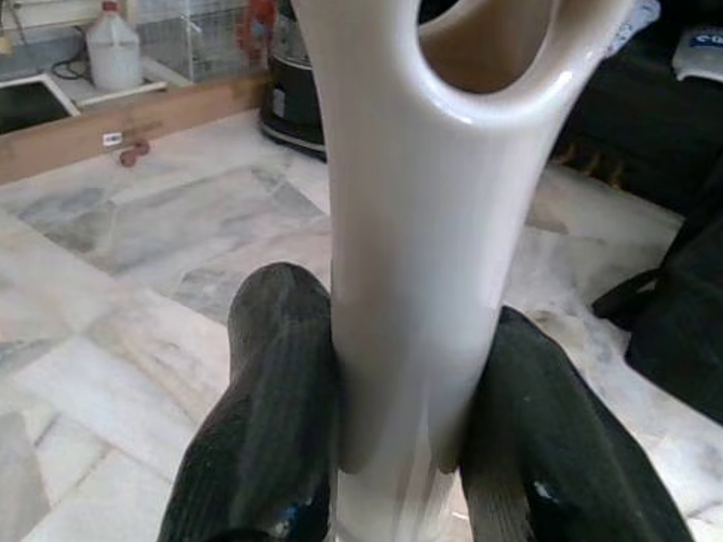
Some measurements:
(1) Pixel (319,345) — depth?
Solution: 7.9 centimetres.
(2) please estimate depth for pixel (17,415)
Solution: 93.5 centimetres.
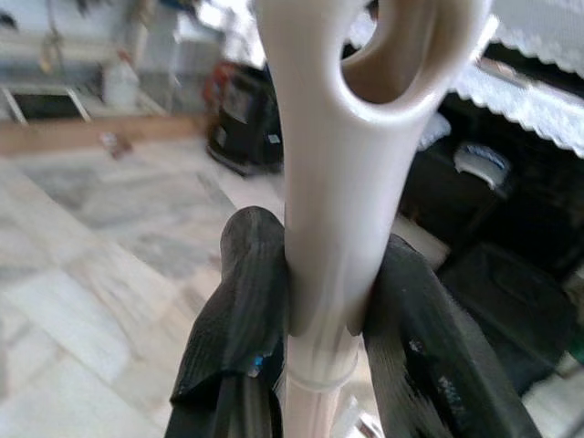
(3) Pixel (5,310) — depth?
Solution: 84.1 centimetres.
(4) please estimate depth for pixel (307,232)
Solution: 7.0 centimetres.
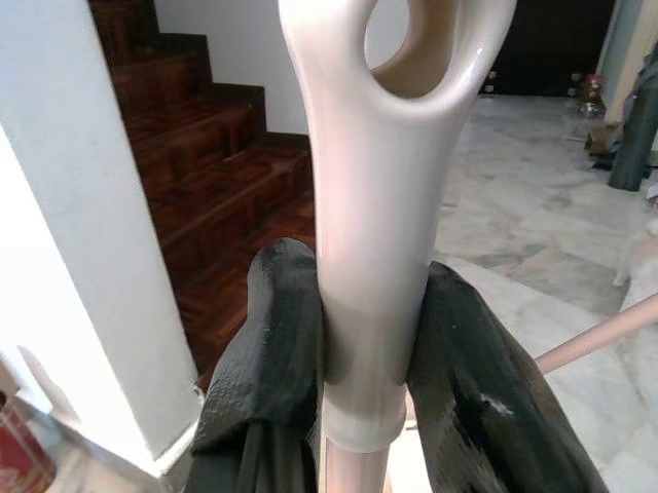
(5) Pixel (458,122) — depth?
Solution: 6.2 centimetres.
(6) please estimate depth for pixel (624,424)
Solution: 93.7 centimetres.
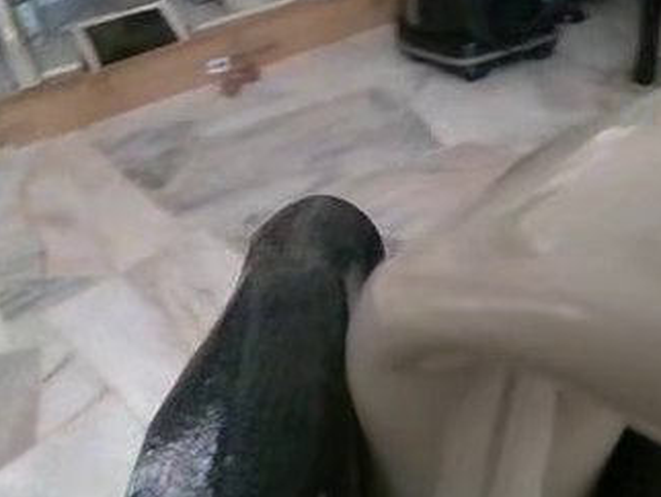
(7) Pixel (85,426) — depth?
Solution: 111.5 centimetres.
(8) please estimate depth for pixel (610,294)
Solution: 7.2 centimetres.
